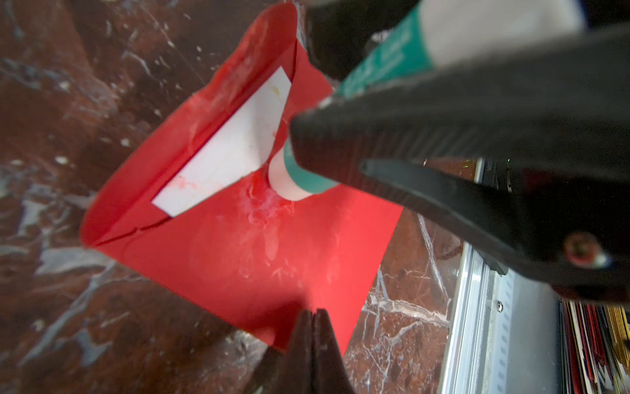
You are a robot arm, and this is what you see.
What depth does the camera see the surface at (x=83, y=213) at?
approximately 6.2 centimetres
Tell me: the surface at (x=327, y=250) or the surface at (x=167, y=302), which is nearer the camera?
the surface at (x=167, y=302)
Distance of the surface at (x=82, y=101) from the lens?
approximately 6.4 centimetres
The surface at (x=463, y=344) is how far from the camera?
approximately 18.6 centimetres
